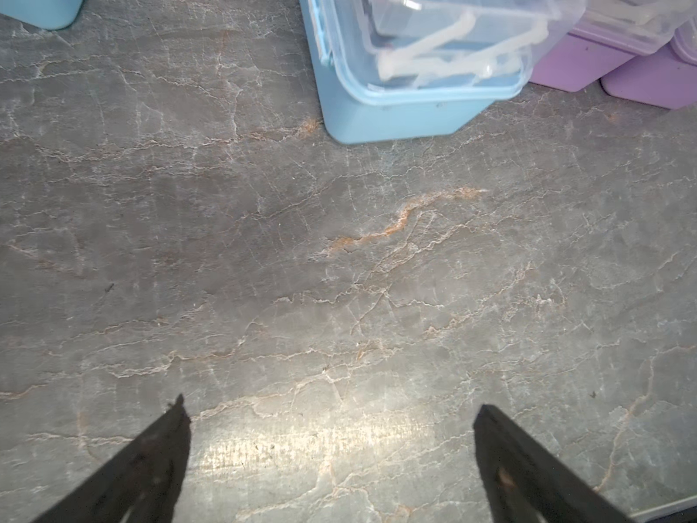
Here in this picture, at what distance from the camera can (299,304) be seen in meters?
0.231

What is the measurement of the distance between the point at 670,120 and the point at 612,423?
1.213 ft

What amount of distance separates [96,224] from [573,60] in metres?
0.445

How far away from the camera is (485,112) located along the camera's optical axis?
314 mm

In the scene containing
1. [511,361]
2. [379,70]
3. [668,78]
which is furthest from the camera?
[668,78]

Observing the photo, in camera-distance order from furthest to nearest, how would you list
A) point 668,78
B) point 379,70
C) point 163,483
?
point 668,78 → point 379,70 → point 163,483

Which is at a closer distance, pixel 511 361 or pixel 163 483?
pixel 163 483

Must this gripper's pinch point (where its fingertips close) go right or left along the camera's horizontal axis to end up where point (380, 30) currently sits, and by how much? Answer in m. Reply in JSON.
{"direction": "right", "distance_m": 0.024}

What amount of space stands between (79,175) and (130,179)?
32 mm

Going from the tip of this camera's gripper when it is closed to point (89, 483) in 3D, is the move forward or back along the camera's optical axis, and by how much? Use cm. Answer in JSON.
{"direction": "back", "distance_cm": 3.6}

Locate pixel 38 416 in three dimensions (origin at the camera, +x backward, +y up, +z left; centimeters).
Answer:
(-17.0, -9.2, 19.8)

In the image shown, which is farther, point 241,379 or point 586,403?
point 586,403

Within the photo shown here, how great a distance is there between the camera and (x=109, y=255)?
0.630 ft

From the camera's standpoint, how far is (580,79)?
337 millimetres

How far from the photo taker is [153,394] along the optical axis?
192mm

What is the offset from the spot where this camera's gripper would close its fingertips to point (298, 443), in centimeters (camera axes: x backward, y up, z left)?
(-12.4, -7.8, 3.0)

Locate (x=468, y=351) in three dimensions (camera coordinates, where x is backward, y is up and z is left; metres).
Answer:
(-0.275, -0.076, -0.106)

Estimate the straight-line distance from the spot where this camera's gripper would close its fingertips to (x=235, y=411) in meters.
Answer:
0.144

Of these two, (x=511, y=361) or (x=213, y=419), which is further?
(x=511, y=361)

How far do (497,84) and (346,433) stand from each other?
0.264 m

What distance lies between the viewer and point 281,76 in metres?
0.248

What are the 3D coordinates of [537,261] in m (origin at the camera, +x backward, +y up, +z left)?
(-0.312, 0.000, -0.188)

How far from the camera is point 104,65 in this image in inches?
8.02

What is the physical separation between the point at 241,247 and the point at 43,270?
0.130m

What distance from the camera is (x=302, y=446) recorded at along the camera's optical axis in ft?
0.722

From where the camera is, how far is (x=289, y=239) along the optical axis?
0.234 metres

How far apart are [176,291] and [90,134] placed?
12.4 cm
